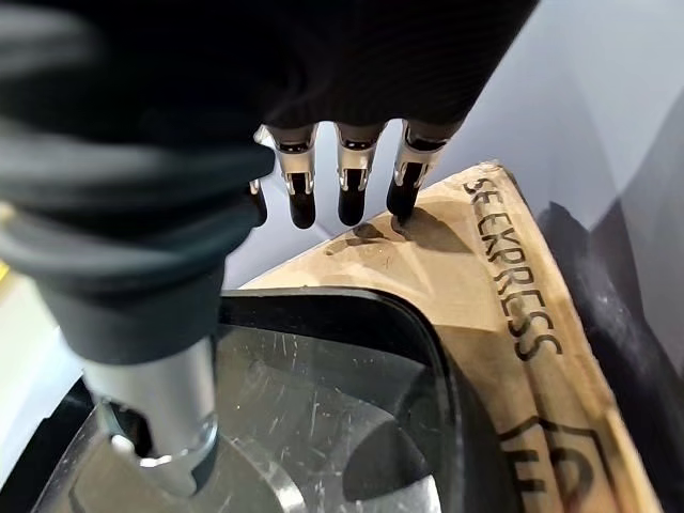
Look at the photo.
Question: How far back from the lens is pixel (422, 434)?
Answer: Approximately 0.103 meters.

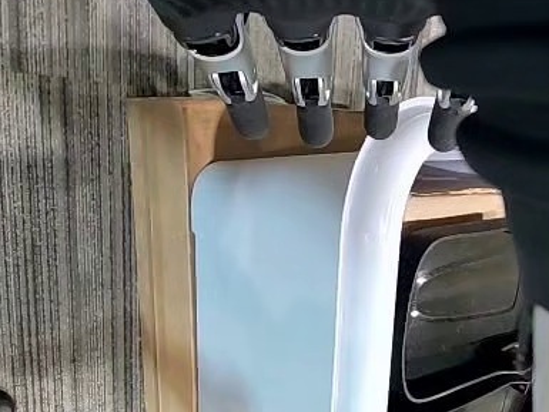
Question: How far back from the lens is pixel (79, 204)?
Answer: Approximately 0.598 meters.

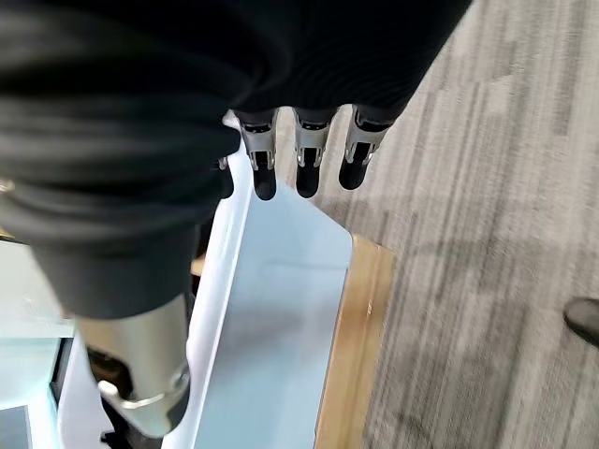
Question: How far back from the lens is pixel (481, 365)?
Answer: Approximately 0.536 meters.

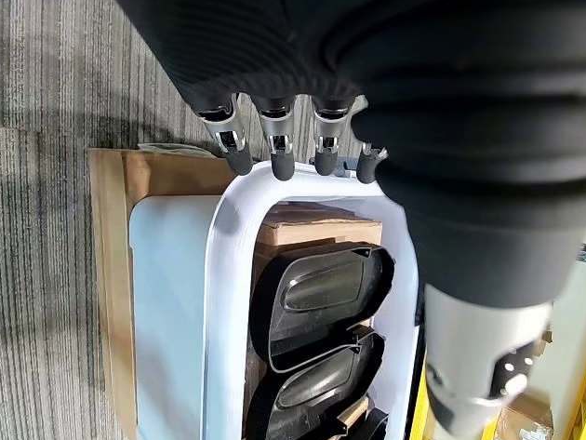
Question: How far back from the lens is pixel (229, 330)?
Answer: Approximately 0.182 meters.

